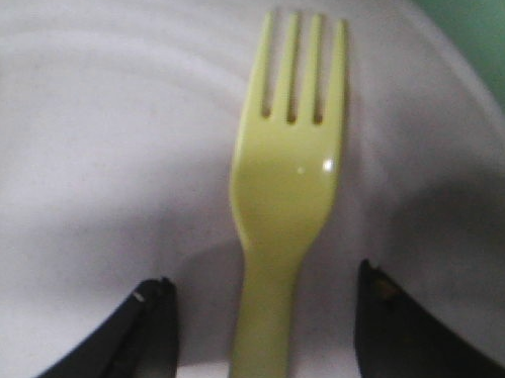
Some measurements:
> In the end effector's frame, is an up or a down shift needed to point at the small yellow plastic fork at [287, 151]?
up
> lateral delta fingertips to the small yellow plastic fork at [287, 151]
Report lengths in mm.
5 mm right
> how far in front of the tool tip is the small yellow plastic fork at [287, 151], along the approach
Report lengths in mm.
13 mm
